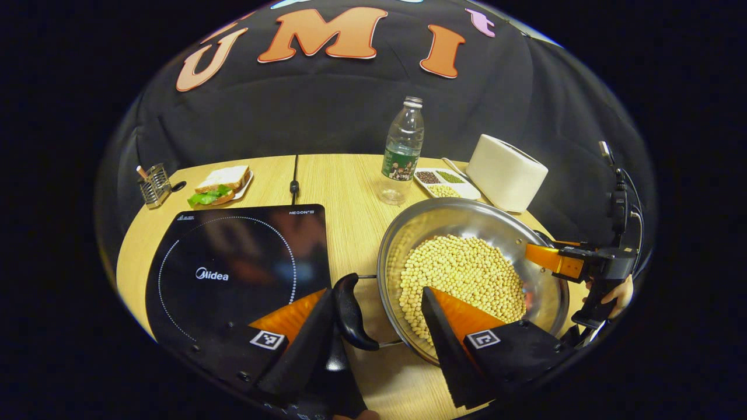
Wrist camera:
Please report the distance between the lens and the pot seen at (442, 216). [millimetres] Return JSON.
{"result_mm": 254}

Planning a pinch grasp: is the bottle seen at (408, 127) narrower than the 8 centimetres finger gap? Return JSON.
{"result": true}

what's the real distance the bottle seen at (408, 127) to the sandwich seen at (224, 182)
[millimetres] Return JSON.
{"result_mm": 373}

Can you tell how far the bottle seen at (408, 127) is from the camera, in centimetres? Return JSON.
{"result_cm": 27.7}

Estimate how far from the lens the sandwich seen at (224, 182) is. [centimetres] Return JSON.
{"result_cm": 28.7}

